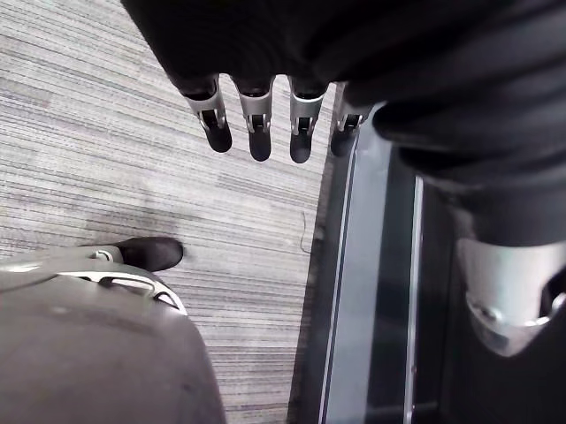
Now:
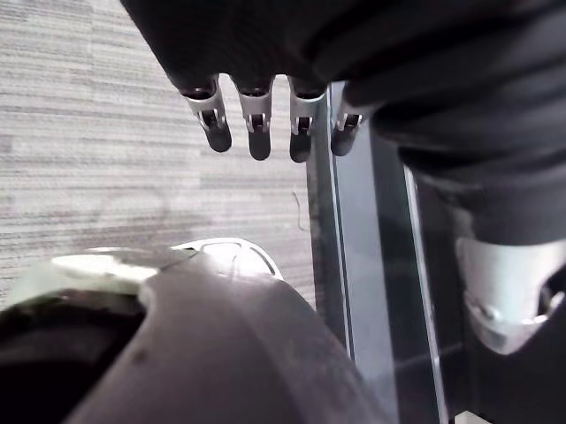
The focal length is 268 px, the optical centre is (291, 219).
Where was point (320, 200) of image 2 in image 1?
[327, 225]
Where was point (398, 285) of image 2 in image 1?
[386, 327]
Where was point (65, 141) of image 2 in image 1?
[102, 112]
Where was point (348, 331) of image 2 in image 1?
[326, 362]
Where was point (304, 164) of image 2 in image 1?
[320, 188]
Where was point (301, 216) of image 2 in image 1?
[304, 237]
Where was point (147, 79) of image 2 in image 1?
hidden
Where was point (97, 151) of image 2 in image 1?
[129, 128]
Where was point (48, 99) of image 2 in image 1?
[97, 69]
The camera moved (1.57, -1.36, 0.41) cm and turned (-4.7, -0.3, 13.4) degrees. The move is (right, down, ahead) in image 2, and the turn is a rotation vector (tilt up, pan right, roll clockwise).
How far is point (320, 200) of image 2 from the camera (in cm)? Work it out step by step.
In image 1: (327, 225)
Lens distortion: small
Without the rotation = (327, 225) rotated by (4.7, 0.3, -13.4) degrees = (326, 194)
Shift in x = 326 − 320 = 6 px, too small to triangulate
Depth ≈ 63.9 cm
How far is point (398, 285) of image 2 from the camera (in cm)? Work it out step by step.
In image 1: (386, 327)
Lens distortion: small
Without the rotation = (386, 327) rotated by (4.7, 0.3, -13.4) degrees = (405, 278)
Shift in x = 405 − 398 = 7 px, too small to triangulate
Depth ≈ 58.7 cm
